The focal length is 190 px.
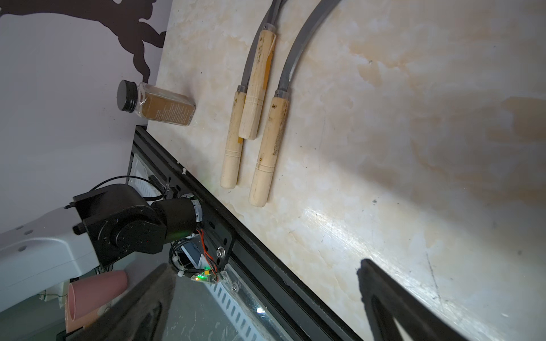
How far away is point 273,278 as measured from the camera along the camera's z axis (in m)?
0.248

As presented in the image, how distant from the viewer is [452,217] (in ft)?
0.493

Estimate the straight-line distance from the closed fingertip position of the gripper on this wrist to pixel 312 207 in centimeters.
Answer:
13.4

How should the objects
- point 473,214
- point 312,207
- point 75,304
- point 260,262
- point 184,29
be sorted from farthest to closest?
point 75,304
point 184,29
point 260,262
point 312,207
point 473,214

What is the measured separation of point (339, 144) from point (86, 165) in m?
0.585

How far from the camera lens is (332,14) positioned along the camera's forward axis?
21.3 centimetres

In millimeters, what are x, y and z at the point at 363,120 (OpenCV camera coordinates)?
(96, -42, 190)

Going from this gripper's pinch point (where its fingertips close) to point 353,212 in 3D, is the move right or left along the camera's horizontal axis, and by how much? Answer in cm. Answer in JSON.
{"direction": "right", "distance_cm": 8.7}

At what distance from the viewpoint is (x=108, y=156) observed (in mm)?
492

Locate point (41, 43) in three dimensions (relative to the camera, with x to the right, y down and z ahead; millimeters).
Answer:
(-415, -210, 351)

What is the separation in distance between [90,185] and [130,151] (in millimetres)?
120

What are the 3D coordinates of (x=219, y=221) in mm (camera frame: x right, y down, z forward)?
(-73, 81, 297)

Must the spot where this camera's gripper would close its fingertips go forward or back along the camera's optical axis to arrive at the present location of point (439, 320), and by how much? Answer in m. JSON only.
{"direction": "back", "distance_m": 0.034}

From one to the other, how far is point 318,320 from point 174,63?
49.4 centimetres

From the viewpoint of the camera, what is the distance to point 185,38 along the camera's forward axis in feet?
1.289

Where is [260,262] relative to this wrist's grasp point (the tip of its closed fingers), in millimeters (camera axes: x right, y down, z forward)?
(-9, 74, 168)

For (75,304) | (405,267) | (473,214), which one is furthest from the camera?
(75,304)

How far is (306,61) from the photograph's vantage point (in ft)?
0.755

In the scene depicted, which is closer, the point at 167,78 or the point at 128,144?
the point at 167,78

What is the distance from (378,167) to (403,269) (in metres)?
0.085

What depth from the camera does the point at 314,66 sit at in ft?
0.733

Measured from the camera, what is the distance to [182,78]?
39.3 centimetres

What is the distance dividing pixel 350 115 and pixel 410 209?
0.319 ft

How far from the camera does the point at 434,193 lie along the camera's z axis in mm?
157

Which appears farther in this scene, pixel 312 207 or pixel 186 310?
pixel 186 310

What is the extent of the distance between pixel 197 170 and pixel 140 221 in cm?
13.7
